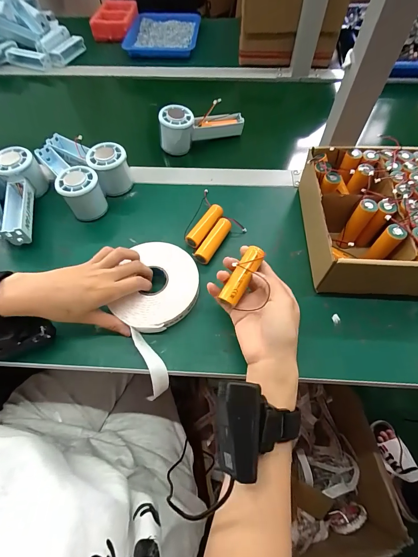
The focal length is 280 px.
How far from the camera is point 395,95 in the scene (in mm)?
663

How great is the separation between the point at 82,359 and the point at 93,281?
0.094 meters

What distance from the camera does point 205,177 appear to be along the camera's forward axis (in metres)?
0.474

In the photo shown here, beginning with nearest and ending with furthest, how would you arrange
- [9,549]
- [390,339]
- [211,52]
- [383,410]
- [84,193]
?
[9,549]
[390,339]
[84,193]
[211,52]
[383,410]

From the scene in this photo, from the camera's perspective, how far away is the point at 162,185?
45.9cm

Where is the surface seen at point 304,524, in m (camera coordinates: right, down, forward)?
(0.219, 0.562, 0.638)

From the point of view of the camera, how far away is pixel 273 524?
216 millimetres

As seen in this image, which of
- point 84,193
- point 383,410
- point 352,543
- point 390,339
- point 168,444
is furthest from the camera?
point 383,410

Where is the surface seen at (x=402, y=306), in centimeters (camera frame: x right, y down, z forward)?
(24.1, 3.5, 34.8)

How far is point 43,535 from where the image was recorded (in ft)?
0.576

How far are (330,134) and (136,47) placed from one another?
58.5 centimetres

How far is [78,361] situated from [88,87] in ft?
2.231

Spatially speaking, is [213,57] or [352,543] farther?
[213,57]

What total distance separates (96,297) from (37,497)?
0.565ft

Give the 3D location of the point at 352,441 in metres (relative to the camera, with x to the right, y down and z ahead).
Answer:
(0.348, 0.395, 0.675)

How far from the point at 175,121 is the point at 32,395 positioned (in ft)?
1.677

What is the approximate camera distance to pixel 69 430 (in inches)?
16.44

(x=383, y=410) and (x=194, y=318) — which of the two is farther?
(x=383, y=410)

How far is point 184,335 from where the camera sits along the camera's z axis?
0.340 metres

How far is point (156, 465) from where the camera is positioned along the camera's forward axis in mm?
423

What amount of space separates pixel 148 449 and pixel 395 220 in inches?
18.50

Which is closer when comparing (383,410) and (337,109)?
(337,109)

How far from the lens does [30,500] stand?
0.195 meters
